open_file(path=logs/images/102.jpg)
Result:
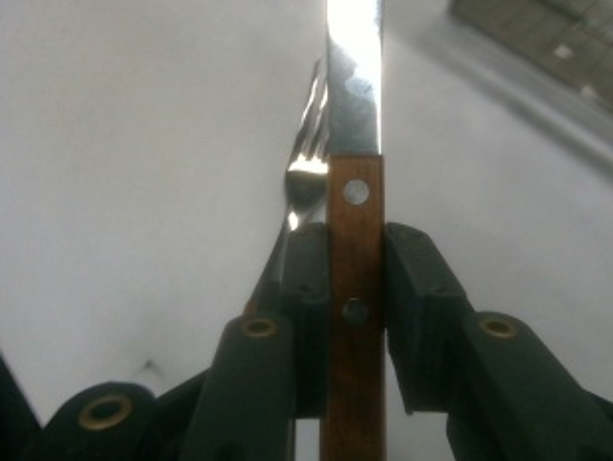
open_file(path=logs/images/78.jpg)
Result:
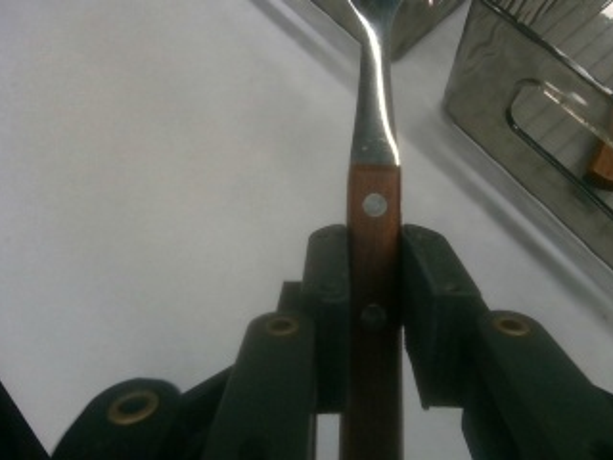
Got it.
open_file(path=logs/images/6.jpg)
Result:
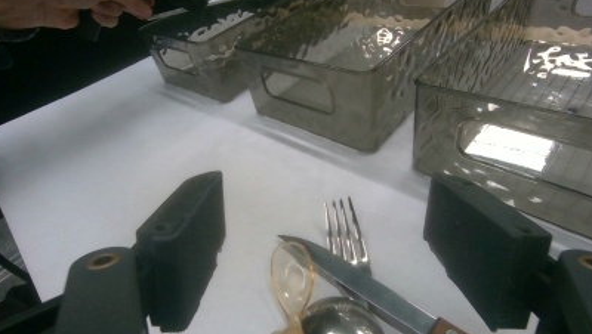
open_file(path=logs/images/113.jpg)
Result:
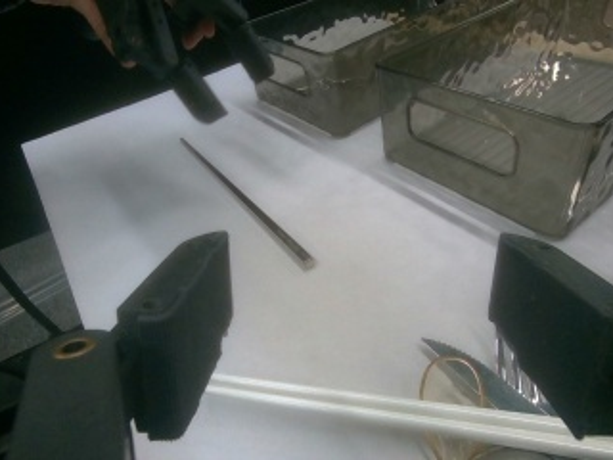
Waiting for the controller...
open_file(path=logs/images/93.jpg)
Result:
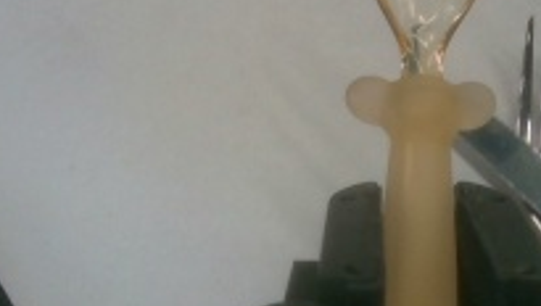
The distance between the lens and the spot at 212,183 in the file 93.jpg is one hundred eighty-seven millimetres.
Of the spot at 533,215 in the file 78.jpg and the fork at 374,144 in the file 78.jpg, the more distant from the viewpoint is the spot at 533,215 in the file 78.jpg.
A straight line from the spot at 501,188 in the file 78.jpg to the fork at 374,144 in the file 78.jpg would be one hundred thirty-six millimetres long.
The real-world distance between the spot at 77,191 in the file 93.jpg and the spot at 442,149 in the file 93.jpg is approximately one hundred forty-nine millimetres.
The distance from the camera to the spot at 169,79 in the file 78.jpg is two hundred thirty-six millimetres.
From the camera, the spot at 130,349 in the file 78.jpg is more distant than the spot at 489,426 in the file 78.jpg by one hundred thirty-nine millimetres.
